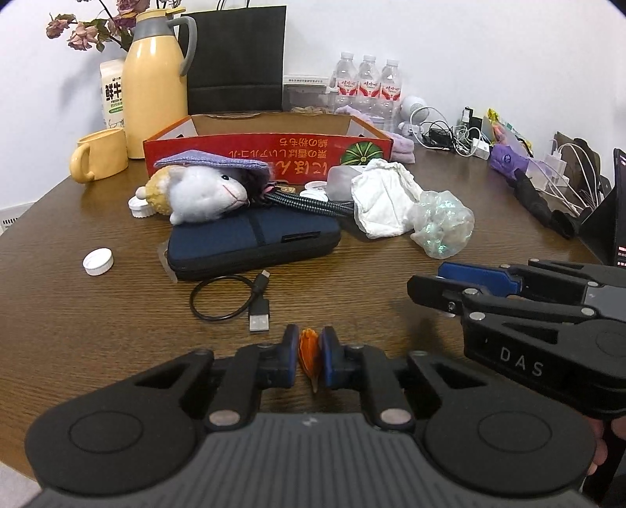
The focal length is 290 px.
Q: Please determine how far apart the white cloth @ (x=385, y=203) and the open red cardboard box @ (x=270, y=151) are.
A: Around 6.4 inches, point to point.
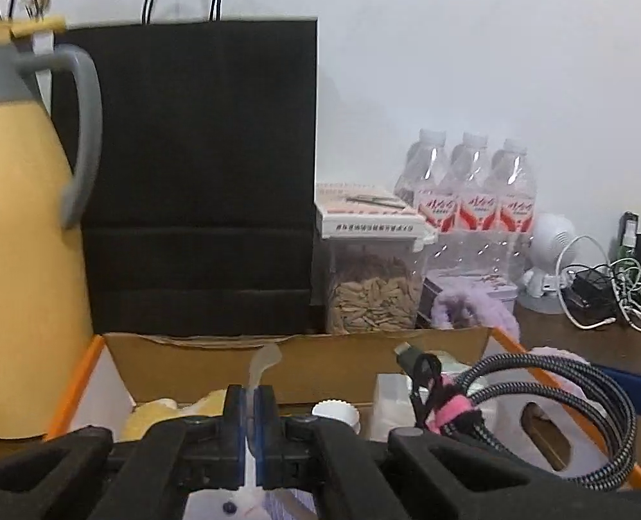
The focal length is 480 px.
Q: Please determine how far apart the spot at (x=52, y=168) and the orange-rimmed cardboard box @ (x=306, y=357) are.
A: Around 9.4 inches, point to point.
